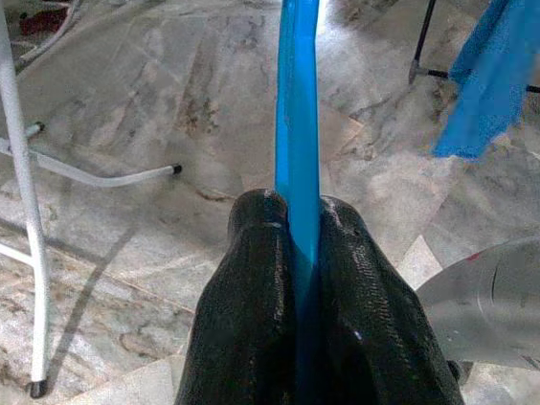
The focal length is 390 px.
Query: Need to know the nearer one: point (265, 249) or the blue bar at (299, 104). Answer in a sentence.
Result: From the camera's viewpoint, the closer of point (265, 249) and the blue bar at (299, 104) is point (265, 249).
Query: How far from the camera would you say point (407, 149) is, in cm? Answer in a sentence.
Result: The camera is separated from point (407, 149) by 110cm.
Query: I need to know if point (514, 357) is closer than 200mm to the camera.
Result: no
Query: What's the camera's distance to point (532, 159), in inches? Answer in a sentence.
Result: Point (532, 159) appears at a camera distance of 42in.
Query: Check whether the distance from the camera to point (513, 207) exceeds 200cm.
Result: no
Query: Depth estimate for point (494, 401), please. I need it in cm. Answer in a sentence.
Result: From the lens, point (494, 401) is about 74cm away.
